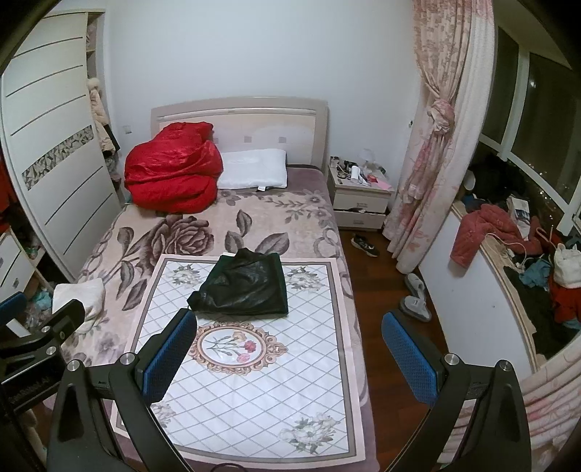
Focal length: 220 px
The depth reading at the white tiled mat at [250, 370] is 63.7 centimeters.
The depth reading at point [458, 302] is 99.3 centimeters.
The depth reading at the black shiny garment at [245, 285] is 75.2 centimeters.
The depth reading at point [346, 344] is 70.4 centimeters.
